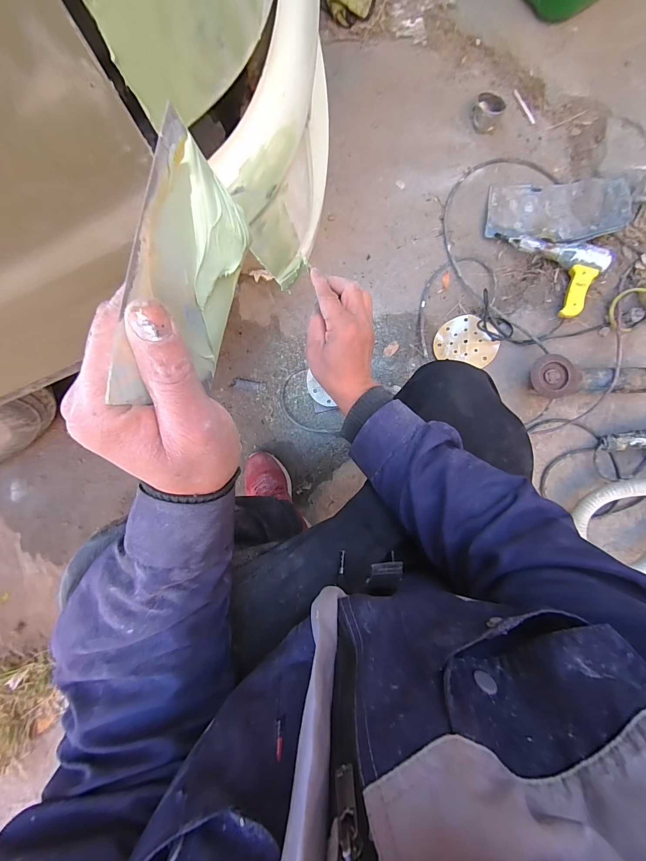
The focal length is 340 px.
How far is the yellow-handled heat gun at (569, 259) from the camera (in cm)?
75.9
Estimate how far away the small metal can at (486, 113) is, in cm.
81.7
